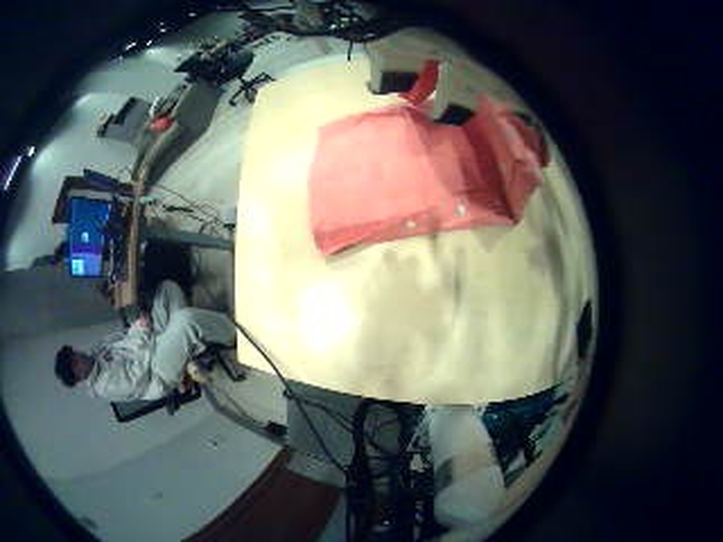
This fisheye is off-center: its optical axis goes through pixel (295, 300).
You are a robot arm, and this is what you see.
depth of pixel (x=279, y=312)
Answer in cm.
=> 28.2 cm
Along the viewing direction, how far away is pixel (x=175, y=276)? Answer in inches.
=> 62.3 in
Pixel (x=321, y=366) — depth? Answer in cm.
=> 25.4 cm
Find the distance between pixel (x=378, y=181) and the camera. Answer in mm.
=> 175 mm
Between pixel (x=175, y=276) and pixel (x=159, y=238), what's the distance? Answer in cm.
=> 98.5 cm
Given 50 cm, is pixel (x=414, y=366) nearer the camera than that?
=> yes
